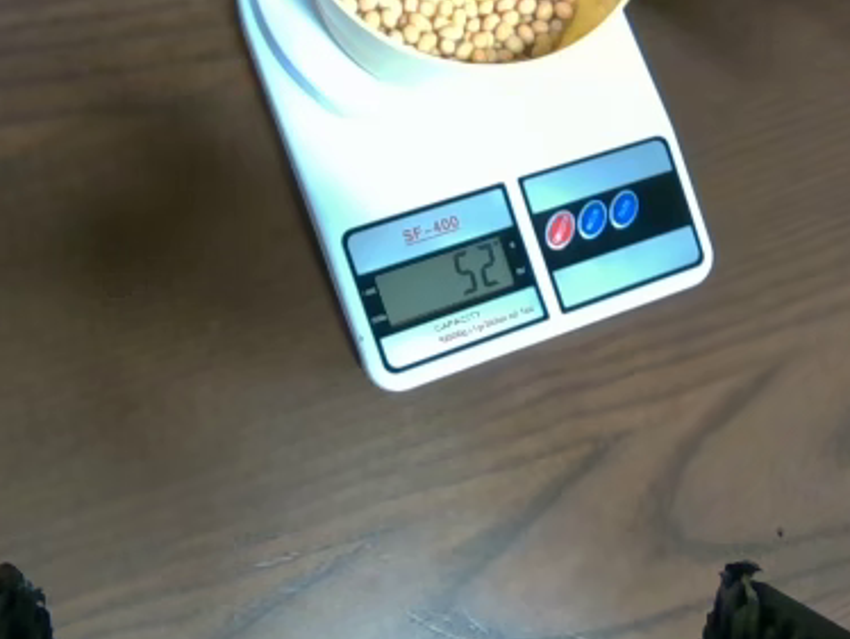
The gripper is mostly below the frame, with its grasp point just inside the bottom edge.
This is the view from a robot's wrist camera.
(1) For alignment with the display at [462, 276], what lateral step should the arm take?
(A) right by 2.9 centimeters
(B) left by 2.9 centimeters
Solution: A
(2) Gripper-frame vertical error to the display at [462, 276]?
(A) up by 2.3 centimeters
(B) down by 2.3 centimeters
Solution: B
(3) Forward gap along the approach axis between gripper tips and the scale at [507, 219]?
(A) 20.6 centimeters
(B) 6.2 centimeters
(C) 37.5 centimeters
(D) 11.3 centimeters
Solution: A
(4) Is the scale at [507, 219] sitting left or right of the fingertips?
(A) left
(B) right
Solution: B
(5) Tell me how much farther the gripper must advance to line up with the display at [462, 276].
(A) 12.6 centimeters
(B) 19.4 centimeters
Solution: B
